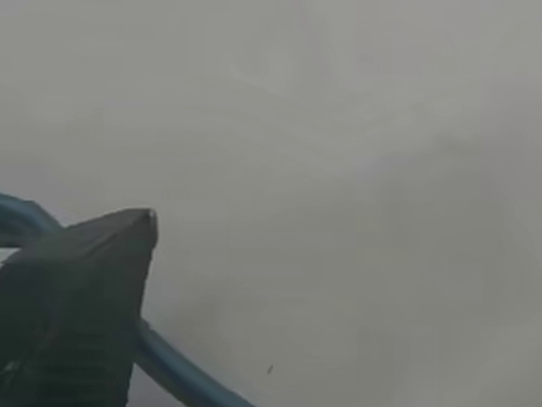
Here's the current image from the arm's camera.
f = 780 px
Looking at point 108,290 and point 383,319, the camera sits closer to point 108,290.
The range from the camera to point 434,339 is 135 mm.
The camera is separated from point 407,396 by 132 mm.
